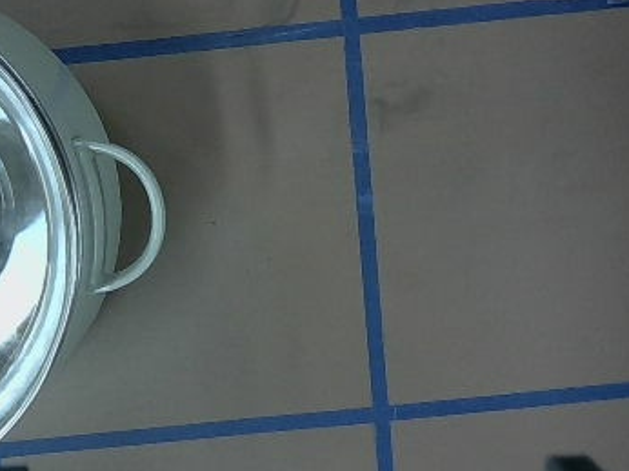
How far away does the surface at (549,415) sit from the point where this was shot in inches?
21.7 in
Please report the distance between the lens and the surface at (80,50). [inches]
19.0 in
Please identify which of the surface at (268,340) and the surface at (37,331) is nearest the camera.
the surface at (37,331)
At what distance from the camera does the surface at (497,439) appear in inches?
21.7 in
